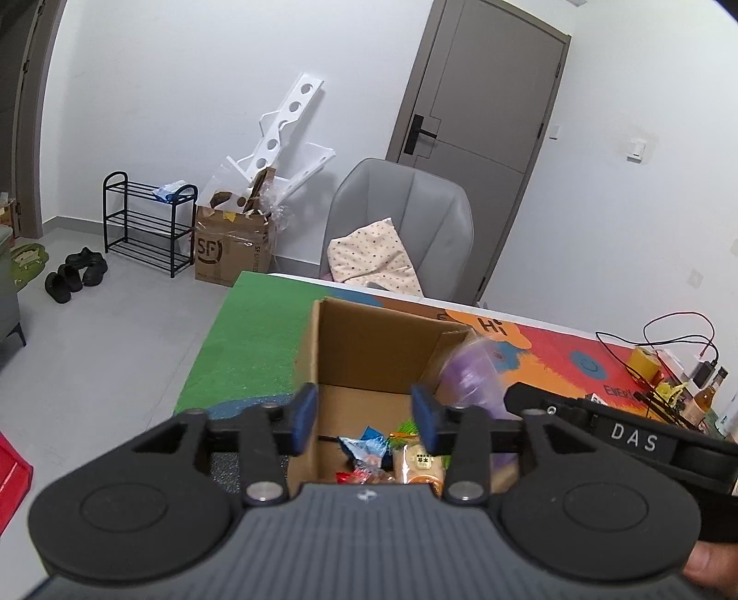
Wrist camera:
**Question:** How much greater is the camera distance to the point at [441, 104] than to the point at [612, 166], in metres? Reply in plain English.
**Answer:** 0.49 metres behind.

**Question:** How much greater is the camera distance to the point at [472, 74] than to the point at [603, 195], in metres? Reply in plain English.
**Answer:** 0.33 metres behind.

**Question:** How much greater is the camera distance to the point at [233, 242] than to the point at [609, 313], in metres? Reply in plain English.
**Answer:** 0.52 metres behind.

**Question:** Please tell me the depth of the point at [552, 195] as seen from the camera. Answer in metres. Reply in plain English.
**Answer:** Depth: 1.60 metres.

